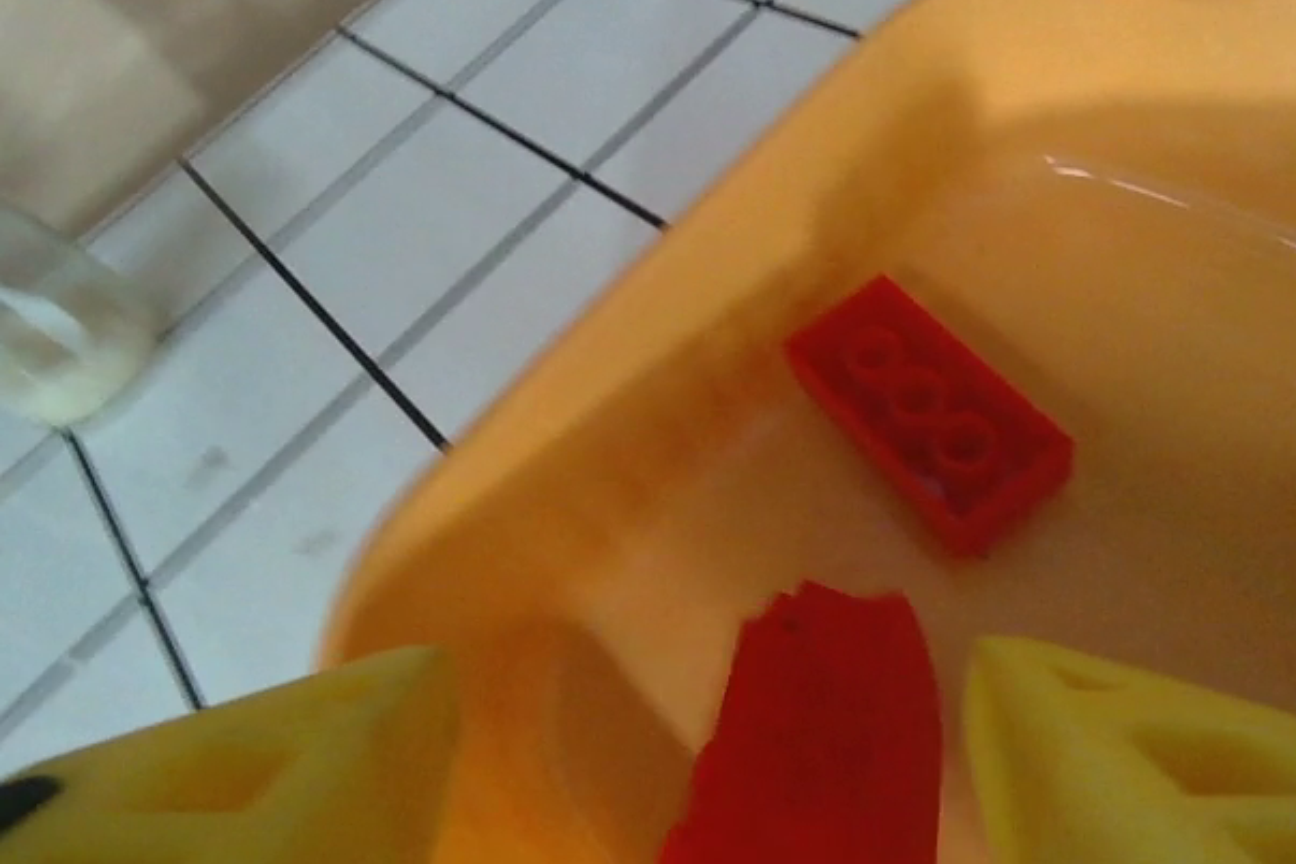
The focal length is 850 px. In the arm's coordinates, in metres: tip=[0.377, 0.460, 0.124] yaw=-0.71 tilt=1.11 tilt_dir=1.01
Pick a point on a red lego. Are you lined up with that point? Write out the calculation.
Red lego: pixel (968, 450)
Going straight down, the gripper lands at: (825, 797)
Gap right in the image: about 0.037 m
Gap up in the image: about 0.067 m
Image right, in the arm's axes = (cos(yaw), sin(yaw)) = (cos(-0.71), sin(-0.71)) = (0.758, -0.652)
Image up, in the arm's axes = (-sin(yaw), cos(yaw)) = (0.652, 0.758)
Move = gap right * image right + gap up * image up = 0.037 * (0.758, -0.652) + 0.067 * (0.652, 0.758) = (0.072, 0.027) m
New position = tip + move = (0.377, 0.460) + (0.072, 0.027) = (0.449, 0.487) m
Length of the move = sqrt(0.072^2 + 0.027^2) = 0.077 m
Lined up (within 0.02 m)? 0.077 >= 0.02, so no
